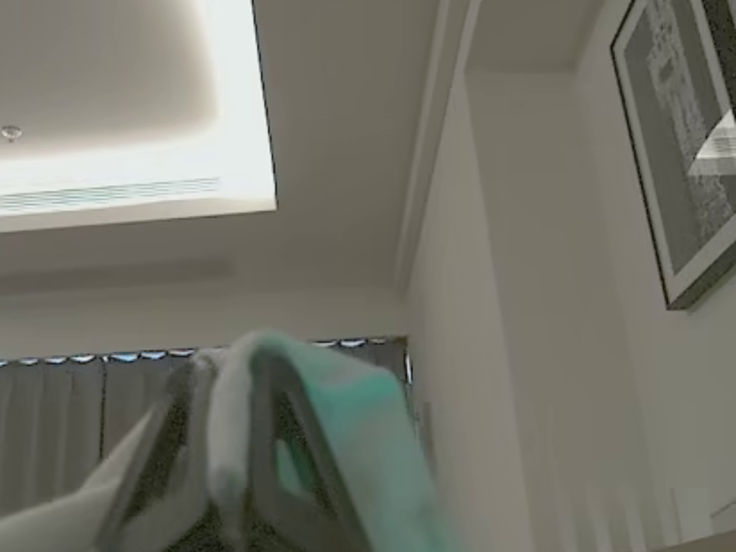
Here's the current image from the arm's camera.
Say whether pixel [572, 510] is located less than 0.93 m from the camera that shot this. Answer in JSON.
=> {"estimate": false}
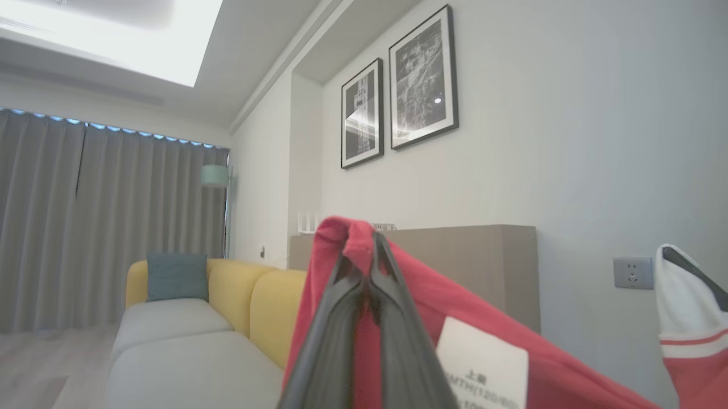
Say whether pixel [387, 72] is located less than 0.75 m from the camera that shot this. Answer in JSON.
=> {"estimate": false}
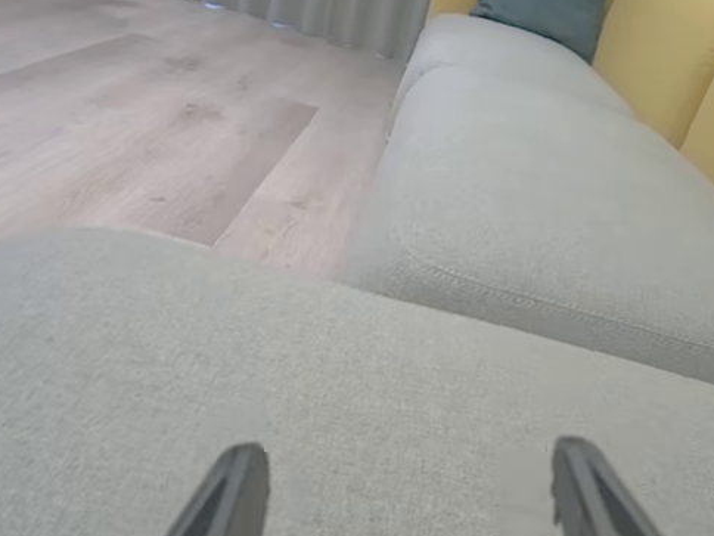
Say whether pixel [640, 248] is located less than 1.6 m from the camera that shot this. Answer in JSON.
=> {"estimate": true}
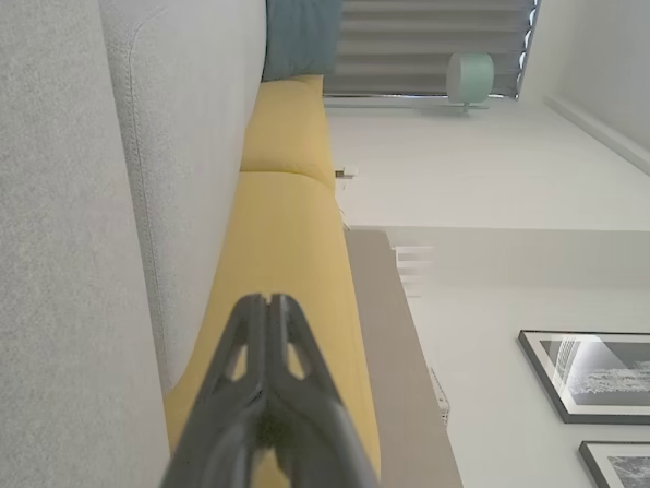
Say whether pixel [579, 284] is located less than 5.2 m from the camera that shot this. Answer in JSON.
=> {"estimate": true}
